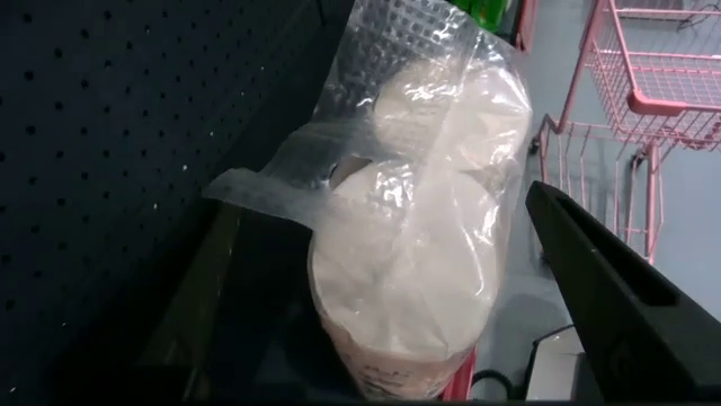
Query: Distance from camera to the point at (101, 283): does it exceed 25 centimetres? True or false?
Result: true
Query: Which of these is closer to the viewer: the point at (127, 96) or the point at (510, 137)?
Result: point at (510, 137)
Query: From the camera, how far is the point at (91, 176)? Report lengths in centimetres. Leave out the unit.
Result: 30.9
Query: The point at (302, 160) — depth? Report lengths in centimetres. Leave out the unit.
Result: 15.2
